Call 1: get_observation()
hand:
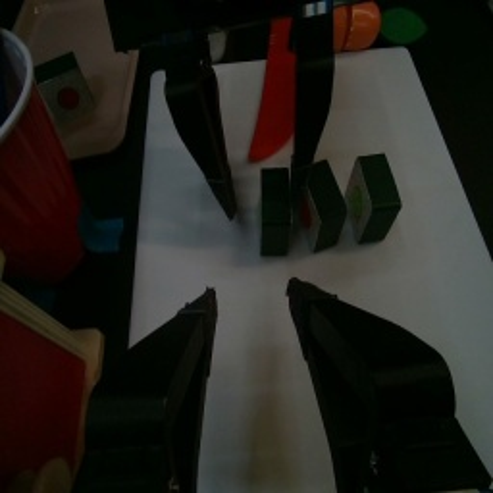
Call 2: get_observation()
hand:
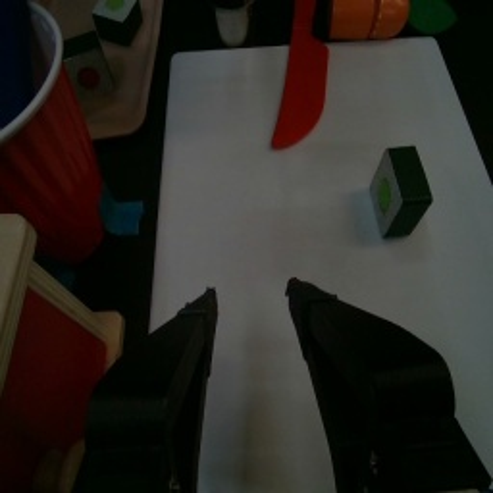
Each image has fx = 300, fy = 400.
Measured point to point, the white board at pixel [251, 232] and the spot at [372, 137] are 116 millimeters apart.
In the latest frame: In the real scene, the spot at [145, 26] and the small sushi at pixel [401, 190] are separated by 269 millimeters, point to point.
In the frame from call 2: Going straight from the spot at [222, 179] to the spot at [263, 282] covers 70 millimeters.
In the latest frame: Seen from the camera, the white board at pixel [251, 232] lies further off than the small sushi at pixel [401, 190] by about 34 millimeters.
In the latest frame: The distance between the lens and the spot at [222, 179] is 229 millimeters.
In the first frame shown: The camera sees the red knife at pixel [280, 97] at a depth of 263 millimeters.
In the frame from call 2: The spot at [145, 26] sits 297 millimeters from the camera.
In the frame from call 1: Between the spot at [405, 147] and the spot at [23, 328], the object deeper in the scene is the spot at [405, 147].
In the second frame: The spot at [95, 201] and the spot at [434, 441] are 202 millimeters apart.
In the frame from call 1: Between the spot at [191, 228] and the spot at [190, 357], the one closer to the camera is the spot at [190, 357].
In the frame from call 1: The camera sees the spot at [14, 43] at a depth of 160 millimeters.
